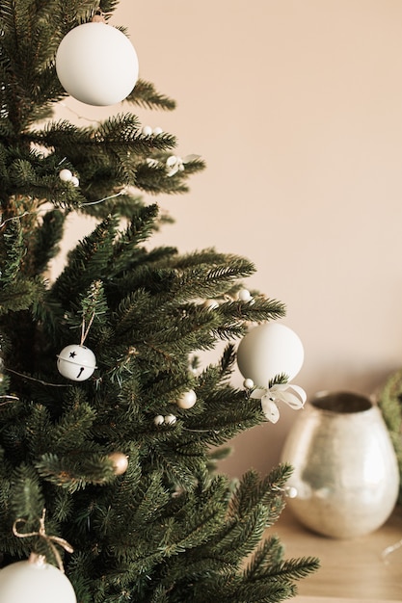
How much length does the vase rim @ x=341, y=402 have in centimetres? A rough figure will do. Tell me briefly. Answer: I'd put the vase rim @ x=341, y=402 at 10 centimetres.
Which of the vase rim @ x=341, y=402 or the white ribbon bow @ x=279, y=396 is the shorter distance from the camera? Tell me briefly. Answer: The white ribbon bow is closest.
